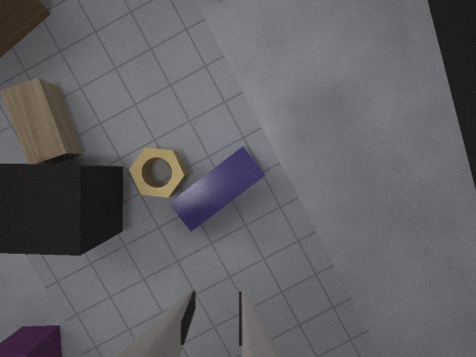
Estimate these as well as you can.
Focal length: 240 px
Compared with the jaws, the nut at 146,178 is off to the left.
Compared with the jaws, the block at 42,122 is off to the left.
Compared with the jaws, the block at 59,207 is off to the left.
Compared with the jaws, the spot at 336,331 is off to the right.
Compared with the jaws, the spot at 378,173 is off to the right.
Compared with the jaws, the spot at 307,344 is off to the right.
